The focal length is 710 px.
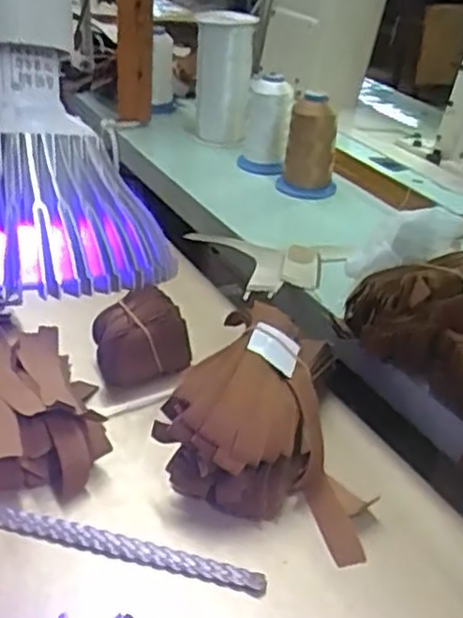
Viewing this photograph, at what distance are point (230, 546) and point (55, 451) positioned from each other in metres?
0.13

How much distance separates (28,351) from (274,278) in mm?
228

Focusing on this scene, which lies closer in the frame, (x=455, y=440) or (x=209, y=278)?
(x=455, y=440)

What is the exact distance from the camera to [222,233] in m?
0.73

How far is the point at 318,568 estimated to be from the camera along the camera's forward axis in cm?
41.6

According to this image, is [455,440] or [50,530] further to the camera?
[455,440]

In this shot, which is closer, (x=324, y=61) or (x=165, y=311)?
(x=165, y=311)

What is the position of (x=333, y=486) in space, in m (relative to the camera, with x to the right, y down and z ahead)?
(0.068, 0.118, 0.471)

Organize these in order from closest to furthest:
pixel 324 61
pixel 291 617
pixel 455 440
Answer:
pixel 291 617 < pixel 455 440 < pixel 324 61

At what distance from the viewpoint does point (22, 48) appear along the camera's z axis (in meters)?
0.19

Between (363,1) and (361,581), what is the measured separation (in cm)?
72.8

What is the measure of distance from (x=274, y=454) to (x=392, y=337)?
14.3 cm

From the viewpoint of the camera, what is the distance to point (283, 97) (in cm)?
79.7

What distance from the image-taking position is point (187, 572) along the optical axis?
406 mm

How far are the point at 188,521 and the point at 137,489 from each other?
0.04 metres

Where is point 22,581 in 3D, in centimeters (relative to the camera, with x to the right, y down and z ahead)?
(-11.9, 15.6, 39.8)

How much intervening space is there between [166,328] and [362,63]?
0.70 metres

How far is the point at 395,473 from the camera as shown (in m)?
0.49

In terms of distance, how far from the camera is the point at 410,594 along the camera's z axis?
406 mm

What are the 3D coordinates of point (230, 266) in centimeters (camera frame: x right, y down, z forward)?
(-0.1, -4.0, 69.0)

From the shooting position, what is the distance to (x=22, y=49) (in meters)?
0.19

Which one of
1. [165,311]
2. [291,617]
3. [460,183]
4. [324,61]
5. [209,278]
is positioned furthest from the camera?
[324,61]

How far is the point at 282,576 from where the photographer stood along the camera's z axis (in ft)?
1.34
